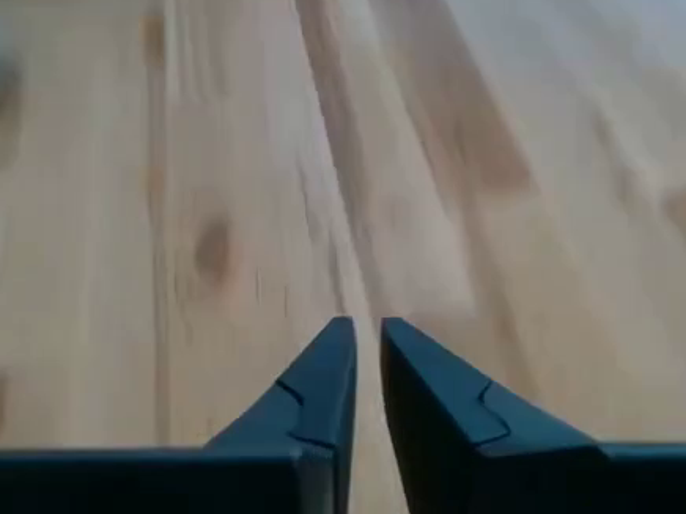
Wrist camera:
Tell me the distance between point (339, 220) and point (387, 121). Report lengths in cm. 6.4 cm.
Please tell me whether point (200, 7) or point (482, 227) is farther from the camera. Point (200, 7).
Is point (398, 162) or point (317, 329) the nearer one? Point (317, 329).
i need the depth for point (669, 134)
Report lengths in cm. 23.7 cm.
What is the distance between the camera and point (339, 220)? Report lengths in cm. 23.8 cm.
